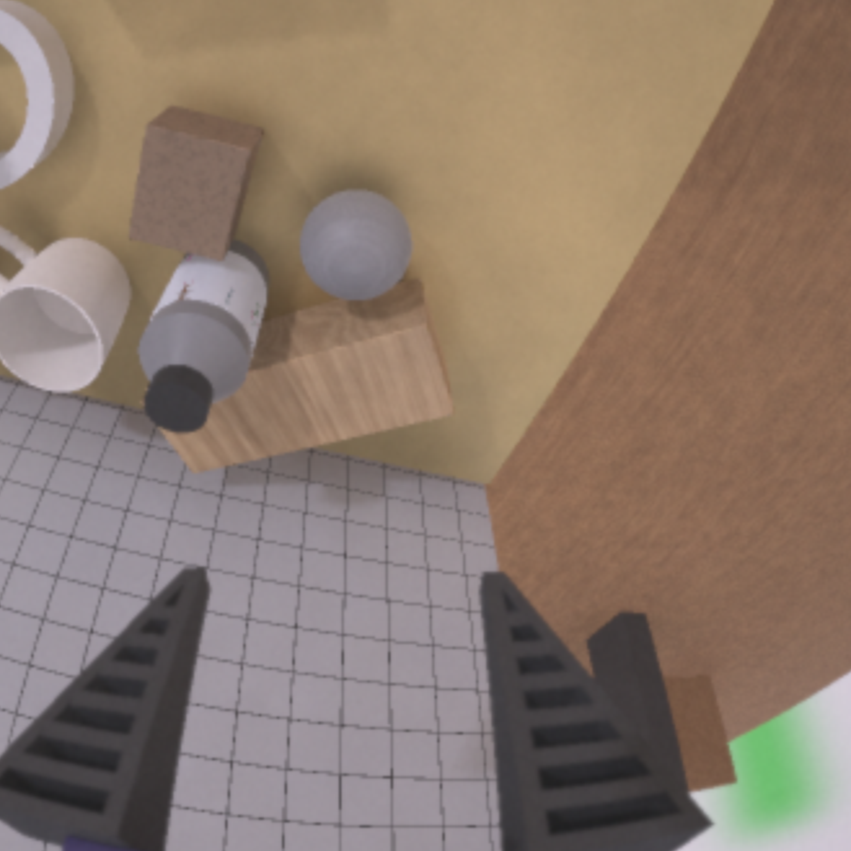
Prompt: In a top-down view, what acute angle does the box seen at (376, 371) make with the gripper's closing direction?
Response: 16 degrees

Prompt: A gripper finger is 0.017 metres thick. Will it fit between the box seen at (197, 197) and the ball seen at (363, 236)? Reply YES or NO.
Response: YES

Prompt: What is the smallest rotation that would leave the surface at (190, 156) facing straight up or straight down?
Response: 0 degrees

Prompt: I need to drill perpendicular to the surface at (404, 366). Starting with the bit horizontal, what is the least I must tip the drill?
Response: 90 degrees

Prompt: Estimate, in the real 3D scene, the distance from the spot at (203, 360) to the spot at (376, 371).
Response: 0.100 metres

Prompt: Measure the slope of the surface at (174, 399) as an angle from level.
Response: 1 degree

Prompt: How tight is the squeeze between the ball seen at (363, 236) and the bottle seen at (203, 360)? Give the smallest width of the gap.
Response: 0.030 metres

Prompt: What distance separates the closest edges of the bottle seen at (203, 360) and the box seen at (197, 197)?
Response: 0.006 metres

